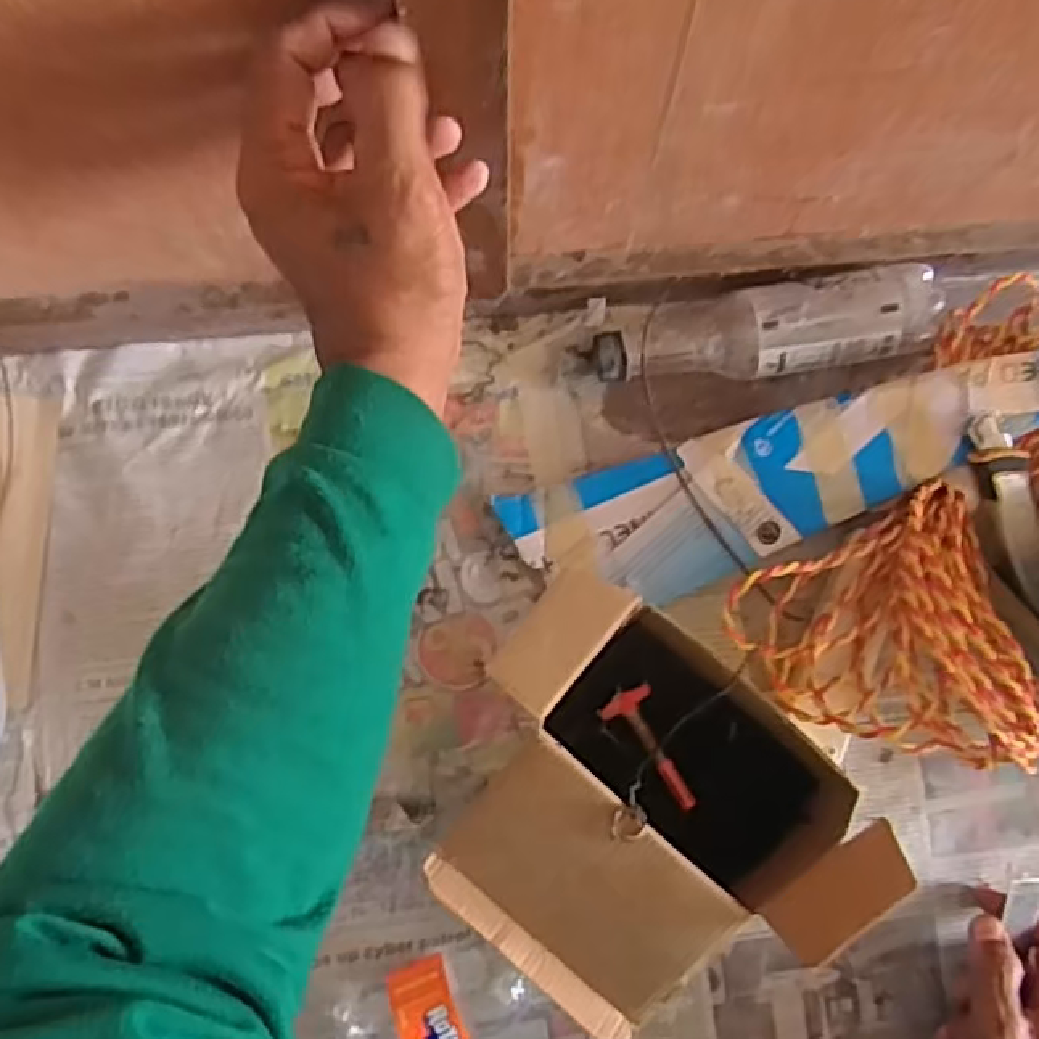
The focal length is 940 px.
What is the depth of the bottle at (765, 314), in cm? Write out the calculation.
Endpoints: (589, 362), (943, 303)
Real span ≈ 22.7 cm
Apparent span = √((943 − 589)² + (362 − 303)²) = 359 px
Distance = focal length × real span ÷ apparent span = 940 × 22.7 ÷ 359 = 59.4 cm
